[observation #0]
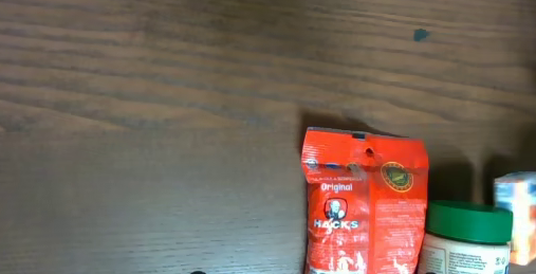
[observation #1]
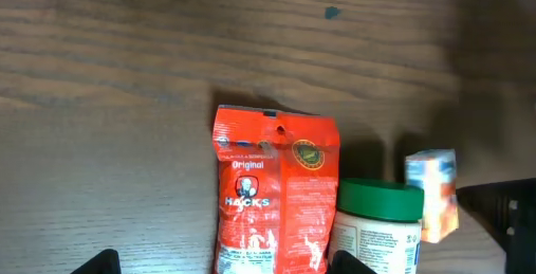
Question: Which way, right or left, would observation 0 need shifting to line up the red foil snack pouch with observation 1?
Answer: left

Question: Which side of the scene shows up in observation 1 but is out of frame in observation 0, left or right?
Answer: right

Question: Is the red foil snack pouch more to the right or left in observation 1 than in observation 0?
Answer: left

